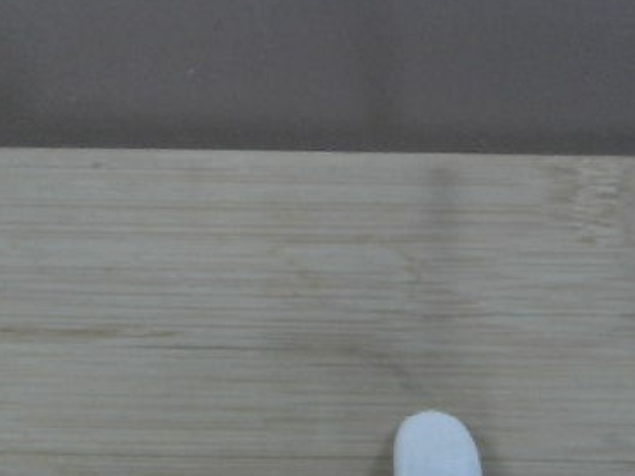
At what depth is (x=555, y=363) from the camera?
0.16 meters

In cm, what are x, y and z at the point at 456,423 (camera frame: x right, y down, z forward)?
(2.8, 3.7, 15.7)

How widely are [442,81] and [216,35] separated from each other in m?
0.05

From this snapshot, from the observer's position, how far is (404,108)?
0.18m

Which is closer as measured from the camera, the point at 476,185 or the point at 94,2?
the point at 476,185

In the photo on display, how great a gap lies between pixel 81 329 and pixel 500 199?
9.1 cm

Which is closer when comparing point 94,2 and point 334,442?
point 334,442

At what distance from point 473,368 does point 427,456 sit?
0.02m

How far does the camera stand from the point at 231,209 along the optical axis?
168mm

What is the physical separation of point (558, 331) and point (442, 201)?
3.6cm

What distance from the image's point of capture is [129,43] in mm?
185

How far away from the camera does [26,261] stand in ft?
0.56

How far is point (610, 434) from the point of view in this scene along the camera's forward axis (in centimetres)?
16.2

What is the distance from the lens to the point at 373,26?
0.597 feet

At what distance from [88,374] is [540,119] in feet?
0.37

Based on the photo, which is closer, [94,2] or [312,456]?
[312,456]

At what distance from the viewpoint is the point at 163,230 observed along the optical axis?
0.553 ft

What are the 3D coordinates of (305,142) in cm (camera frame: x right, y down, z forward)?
(-0.3, -2.2, 18.2)

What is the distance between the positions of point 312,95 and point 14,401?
9.1 centimetres

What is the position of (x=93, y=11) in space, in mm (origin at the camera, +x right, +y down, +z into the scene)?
(-51, -52, 186)

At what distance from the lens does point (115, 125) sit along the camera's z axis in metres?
0.18
